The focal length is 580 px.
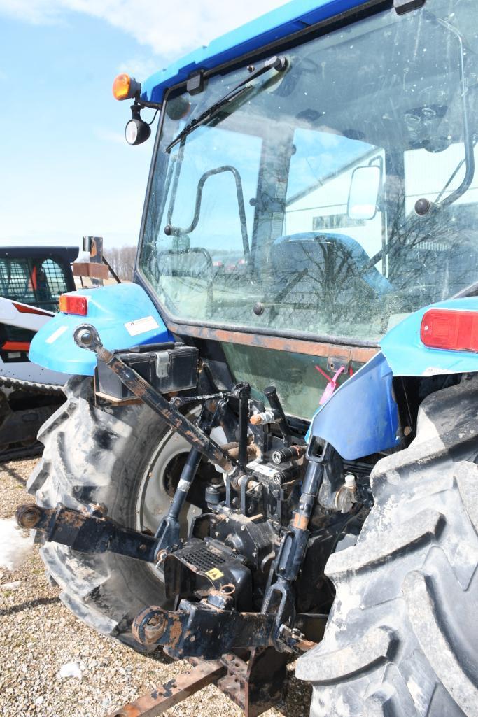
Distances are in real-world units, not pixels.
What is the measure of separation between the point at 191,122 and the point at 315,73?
67cm

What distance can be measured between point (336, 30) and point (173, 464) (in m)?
1.89

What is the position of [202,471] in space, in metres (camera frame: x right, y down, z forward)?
(-0.17, 0.54, 2.77)

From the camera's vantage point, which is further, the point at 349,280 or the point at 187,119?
the point at 187,119

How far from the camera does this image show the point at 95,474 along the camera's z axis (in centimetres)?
240

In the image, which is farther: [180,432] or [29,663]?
[29,663]

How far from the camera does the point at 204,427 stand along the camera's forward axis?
7.80ft

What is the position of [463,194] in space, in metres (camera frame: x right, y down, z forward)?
(0.65, -0.48, 1.67)

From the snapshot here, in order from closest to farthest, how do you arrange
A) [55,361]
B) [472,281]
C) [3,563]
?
1. [472,281]
2. [55,361]
3. [3,563]

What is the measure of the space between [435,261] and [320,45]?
2.88ft

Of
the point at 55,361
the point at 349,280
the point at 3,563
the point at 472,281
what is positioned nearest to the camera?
the point at 472,281

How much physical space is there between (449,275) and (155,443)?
144 cm

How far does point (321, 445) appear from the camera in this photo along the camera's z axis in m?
1.89

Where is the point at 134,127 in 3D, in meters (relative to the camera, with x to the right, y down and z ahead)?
(-0.50, -1.09, 2.74)

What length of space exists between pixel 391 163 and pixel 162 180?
121 cm

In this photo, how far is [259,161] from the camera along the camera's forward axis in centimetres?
228

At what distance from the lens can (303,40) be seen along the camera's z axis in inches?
79.1

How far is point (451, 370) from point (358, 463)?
2.78 feet

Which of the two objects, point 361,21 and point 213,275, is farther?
point 213,275

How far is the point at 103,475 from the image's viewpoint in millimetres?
2414

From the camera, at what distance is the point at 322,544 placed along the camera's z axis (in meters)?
2.08

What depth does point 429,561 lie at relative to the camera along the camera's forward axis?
1.25m

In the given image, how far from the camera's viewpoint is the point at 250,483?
2205 millimetres
